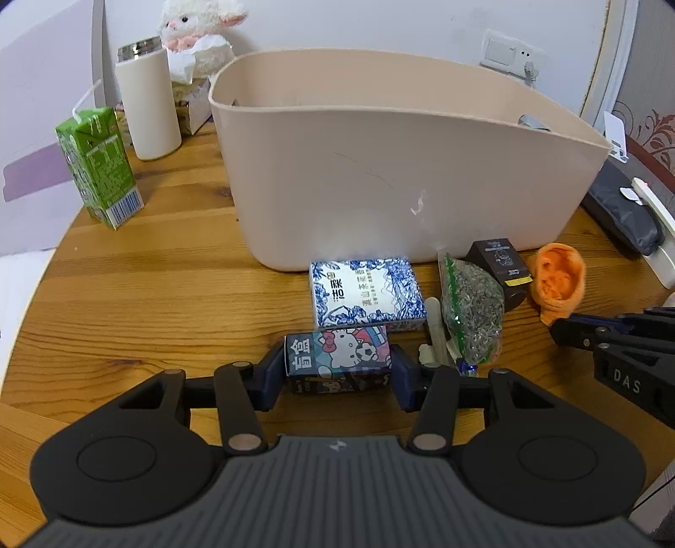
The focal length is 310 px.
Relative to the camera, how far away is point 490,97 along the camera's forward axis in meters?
0.29

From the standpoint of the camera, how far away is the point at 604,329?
5.28 inches

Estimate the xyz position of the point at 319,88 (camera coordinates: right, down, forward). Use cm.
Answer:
(-2.0, -19.0, 28.1)

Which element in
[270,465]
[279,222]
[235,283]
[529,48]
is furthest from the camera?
[529,48]

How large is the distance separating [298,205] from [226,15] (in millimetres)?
455

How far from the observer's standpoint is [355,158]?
0.14 m

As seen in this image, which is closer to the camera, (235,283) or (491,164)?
(491,164)

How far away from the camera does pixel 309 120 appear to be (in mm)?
121

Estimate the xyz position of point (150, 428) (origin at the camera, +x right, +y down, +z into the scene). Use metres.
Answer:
(-0.043, 0.036, 0.057)

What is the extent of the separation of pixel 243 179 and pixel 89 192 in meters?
0.19

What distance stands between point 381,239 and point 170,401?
5.78 inches

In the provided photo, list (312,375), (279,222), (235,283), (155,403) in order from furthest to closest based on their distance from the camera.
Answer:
(235,283), (279,222), (312,375), (155,403)

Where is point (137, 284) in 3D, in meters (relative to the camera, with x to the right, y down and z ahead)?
(-0.149, 0.008, 0.201)

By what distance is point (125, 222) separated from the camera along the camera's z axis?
0.805 feet

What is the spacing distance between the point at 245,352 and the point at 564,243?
0.31 meters

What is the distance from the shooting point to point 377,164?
143 mm

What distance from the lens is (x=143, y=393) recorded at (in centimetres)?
7.7

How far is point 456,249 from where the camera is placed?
208mm

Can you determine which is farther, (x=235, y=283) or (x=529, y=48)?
(x=529, y=48)

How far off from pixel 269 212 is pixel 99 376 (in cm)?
15.2

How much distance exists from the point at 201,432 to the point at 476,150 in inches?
8.03

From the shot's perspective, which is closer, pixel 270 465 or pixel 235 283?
pixel 270 465

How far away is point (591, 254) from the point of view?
0.835 feet
